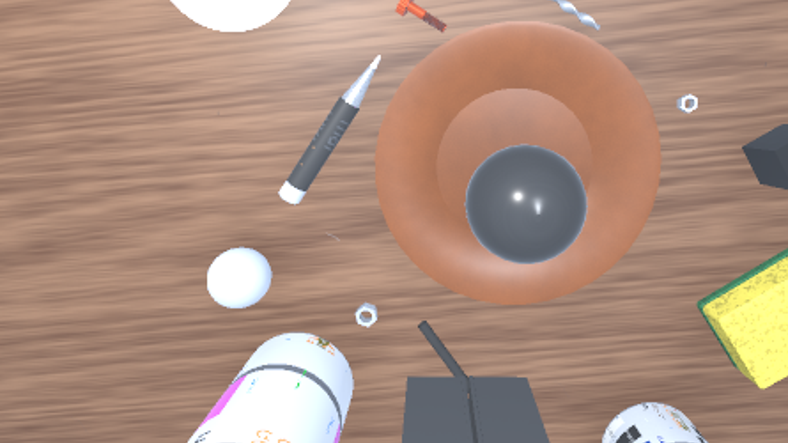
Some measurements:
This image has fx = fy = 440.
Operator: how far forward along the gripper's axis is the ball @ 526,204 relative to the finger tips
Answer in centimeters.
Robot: Approx. 10.7 cm
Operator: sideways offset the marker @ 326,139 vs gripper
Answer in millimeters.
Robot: Left: 72 mm
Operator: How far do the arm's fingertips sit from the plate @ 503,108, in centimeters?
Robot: Approx. 19.4 cm
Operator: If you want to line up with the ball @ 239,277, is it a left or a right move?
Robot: Left
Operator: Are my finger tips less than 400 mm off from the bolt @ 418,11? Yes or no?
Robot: Yes
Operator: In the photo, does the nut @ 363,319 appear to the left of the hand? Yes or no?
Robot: Yes
